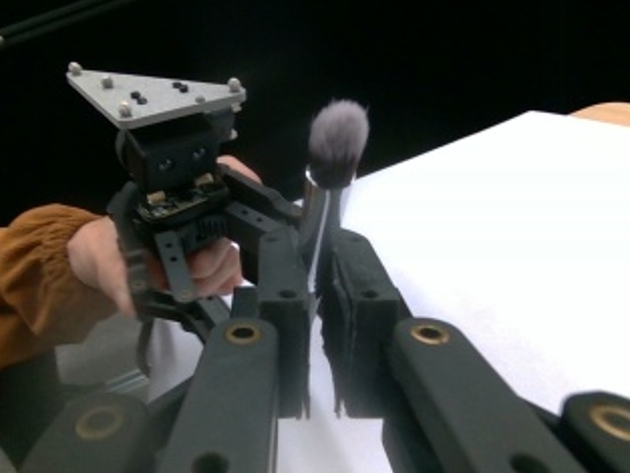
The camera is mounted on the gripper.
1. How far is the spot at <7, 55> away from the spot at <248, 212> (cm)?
Roughly 83.1 cm.
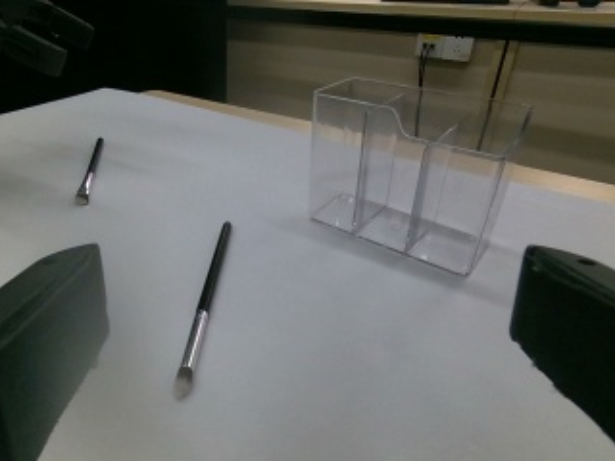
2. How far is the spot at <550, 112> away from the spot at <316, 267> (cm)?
Roughly 135.2 cm.
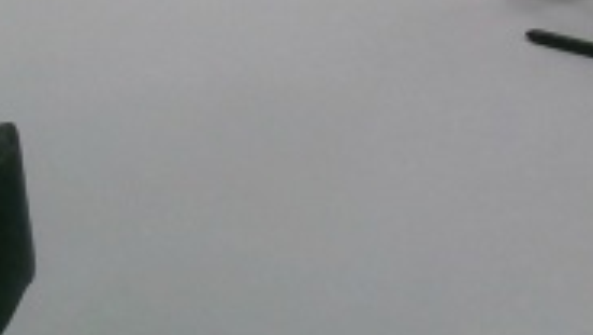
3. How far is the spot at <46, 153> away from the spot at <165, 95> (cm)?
Roughly 6.3 cm.
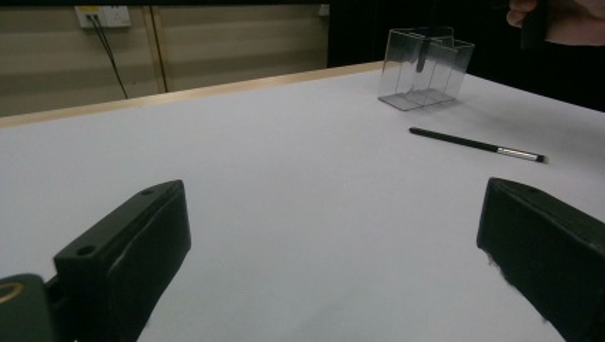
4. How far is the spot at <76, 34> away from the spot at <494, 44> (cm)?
Roughly 144.6 cm.
